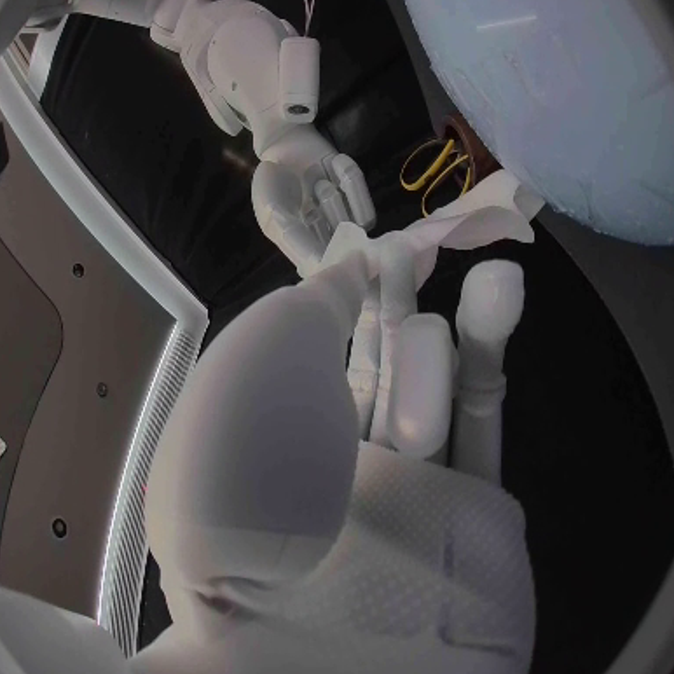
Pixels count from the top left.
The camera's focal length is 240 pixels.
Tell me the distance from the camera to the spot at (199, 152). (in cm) approx. 89.3 cm
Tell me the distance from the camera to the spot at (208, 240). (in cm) approx. 121.0 cm
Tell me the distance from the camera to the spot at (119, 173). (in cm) approx. 87.6 cm
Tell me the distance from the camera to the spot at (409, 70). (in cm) approx. 69.5 cm
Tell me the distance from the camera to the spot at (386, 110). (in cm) approx. 81.3 cm
